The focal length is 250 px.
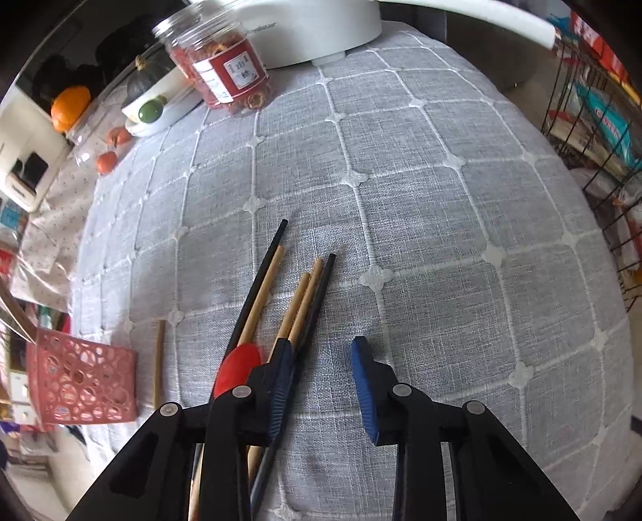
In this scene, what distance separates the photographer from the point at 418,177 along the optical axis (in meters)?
0.140

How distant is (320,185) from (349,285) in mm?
71

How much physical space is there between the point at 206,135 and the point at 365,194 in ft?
0.634

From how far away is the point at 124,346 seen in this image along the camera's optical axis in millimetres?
168

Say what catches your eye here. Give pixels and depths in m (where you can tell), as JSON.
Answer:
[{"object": "red spoon", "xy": [236, 368], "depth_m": 0.122}, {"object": "basket", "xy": [80, 380]}, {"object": "chopsticks", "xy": [296, 305], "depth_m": 0.136}, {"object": "grey checked cloth", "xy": [401, 200], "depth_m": 0.139}]

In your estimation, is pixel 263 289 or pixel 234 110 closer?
pixel 263 289

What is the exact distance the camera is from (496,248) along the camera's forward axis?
11.7 centimetres

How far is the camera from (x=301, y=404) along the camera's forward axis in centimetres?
12.3

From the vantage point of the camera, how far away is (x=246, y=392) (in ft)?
0.252

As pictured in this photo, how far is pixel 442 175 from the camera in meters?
0.136

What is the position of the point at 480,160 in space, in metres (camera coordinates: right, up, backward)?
(0.110, 0.085, -0.132)

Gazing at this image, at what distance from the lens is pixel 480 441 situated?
47 millimetres

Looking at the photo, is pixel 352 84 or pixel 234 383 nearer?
pixel 234 383

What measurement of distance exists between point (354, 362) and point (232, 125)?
0.242 metres

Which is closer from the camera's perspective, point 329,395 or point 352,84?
point 329,395

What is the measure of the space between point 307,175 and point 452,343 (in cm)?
14.0

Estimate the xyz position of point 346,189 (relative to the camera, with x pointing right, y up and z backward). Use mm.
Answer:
(15, 59, -150)

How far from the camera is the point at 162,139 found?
240 millimetres
